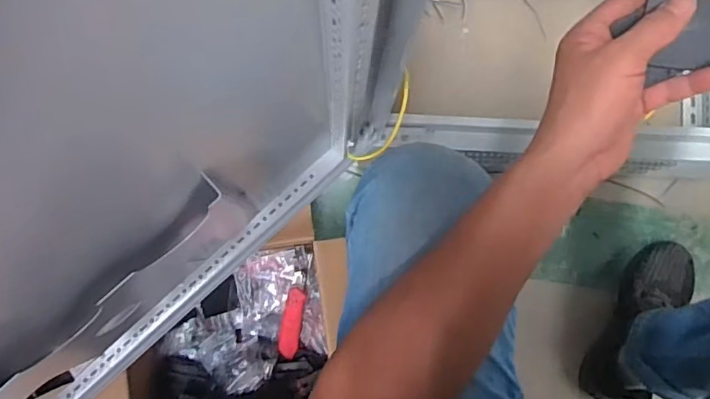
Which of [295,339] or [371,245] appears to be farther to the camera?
[295,339]

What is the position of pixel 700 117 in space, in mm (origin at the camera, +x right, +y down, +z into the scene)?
(587, -140, 934)

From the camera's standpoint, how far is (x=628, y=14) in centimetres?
37.5

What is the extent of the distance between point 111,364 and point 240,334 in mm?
227

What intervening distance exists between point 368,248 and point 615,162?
0.658ft

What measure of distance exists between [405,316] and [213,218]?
0.29 meters

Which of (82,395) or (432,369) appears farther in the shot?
(82,395)

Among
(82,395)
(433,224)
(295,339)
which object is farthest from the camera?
(295,339)

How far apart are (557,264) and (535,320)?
0.331 feet

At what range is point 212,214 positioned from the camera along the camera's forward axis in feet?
1.96

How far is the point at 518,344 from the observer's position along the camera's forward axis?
3.065ft

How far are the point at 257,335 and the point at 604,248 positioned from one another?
0.59 metres

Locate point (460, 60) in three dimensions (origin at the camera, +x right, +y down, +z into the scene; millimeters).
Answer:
(190, -249, 989)

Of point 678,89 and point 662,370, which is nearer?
point 678,89

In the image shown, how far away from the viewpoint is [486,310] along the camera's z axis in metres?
0.39

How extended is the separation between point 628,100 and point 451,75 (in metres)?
0.66

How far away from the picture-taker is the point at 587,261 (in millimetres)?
926

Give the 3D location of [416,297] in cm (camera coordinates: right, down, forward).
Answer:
(4.3, 6.9, 38.8)

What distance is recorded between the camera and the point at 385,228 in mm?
450

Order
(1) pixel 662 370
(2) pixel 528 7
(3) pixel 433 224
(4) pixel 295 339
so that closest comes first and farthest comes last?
(3) pixel 433 224 < (1) pixel 662 370 < (4) pixel 295 339 < (2) pixel 528 7

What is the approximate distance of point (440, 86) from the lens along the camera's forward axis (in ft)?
3.29

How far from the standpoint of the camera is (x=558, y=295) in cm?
92.6

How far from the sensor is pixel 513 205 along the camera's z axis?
0.37 meters
